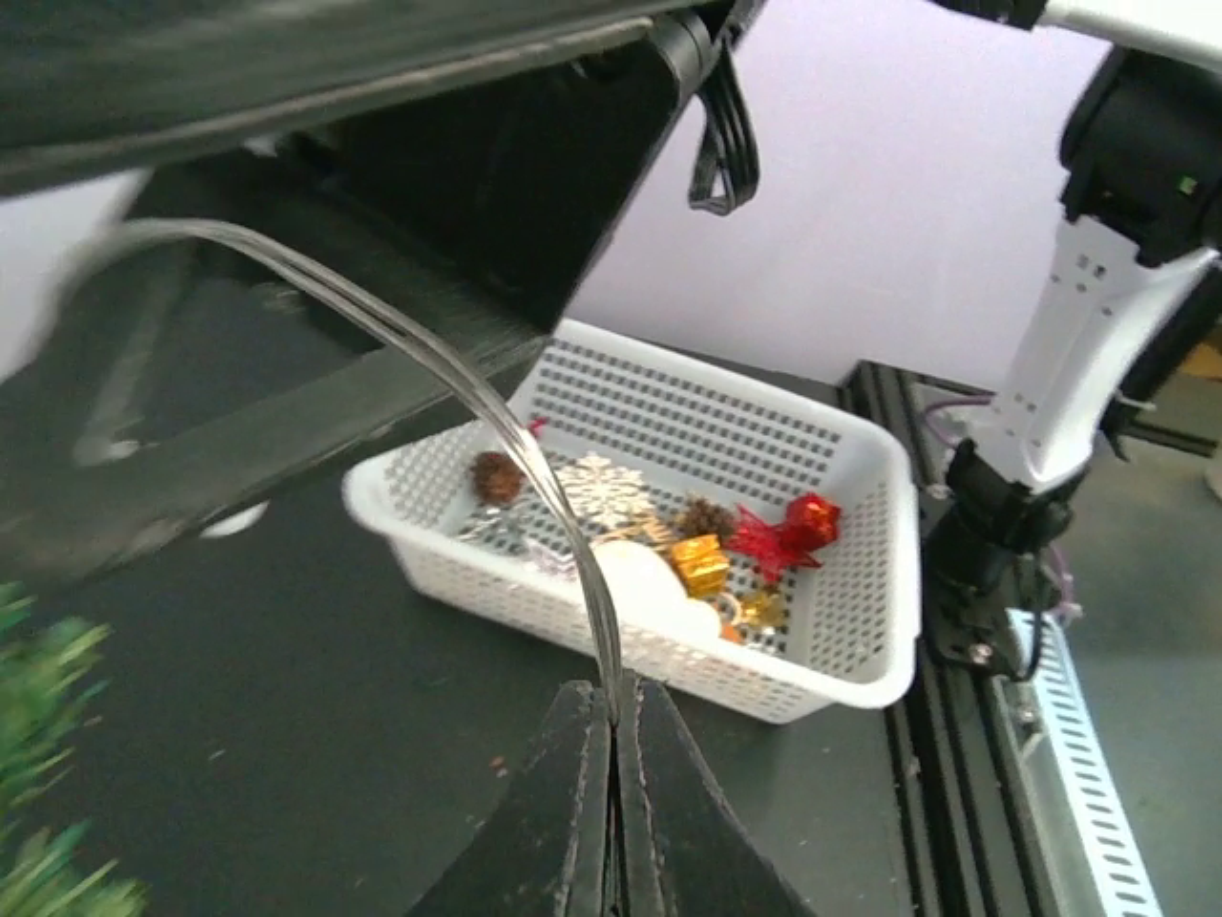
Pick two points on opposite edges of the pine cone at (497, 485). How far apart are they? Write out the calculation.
Real span ≈ 3.9 cm
Edges: (497, 453), (497, 505)
Apparent span = 505 − 453 = 52 px
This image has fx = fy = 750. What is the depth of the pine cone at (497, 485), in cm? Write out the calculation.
Depth = focal length × real span ÷ apparent span = 750 × 3.9 ÷ 52 = 56.2 cm
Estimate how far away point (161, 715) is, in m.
0.423
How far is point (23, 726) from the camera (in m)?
0.211
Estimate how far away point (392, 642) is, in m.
0.485
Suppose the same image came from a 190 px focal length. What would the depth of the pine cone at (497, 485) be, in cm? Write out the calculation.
Depth = focal length × real span ÷ apparent span = 190 × 3.9 ÷ 52 = 14.2 cm
